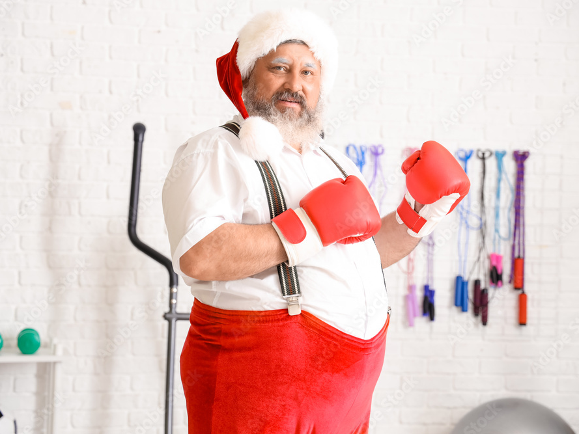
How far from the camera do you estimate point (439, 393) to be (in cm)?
249

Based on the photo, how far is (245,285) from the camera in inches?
46.0

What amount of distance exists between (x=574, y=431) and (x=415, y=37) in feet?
6.50

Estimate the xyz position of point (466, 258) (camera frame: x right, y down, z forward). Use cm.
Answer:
(87, 21, 250)

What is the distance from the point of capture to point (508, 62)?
8.21 ft

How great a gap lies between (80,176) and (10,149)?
13.0 inches

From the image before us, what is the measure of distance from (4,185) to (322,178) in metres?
1.70

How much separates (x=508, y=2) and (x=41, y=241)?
8.24ft

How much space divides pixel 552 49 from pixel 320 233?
2049mm

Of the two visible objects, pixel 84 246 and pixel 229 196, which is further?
pixel 84 246

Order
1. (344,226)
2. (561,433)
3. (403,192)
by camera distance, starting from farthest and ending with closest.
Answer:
1. (403,192)
2. (561,433)
3. (344,226)

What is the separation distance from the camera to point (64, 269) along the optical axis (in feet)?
7.81

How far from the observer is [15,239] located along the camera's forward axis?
2359mm

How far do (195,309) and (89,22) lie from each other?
1709mm

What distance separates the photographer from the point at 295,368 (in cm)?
113

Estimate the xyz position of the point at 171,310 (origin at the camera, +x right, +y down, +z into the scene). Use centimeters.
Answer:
(-49, 39, 214)

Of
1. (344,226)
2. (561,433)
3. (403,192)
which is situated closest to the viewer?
(344,226)

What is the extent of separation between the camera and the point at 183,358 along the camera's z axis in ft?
4.22

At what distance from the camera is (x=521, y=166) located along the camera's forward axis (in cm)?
248

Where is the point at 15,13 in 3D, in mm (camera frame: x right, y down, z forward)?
(-1238, -920, 2341)

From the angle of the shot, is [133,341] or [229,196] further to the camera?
[133,341]

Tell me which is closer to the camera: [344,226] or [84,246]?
[344,226]

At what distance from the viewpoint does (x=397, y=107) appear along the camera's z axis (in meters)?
2.48
